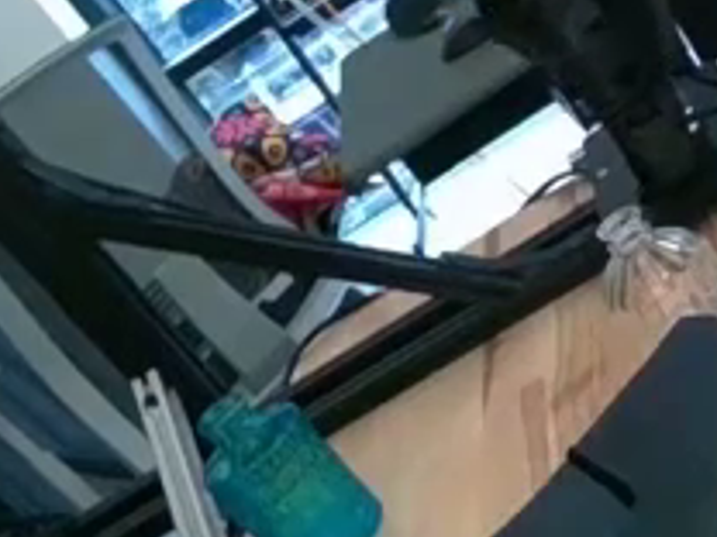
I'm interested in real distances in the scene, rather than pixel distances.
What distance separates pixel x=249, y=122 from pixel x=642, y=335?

169.1 cm

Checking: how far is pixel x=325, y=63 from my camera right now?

355.8 cm

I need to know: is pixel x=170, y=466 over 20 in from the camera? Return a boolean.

true

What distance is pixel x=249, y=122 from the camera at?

225.8 cm

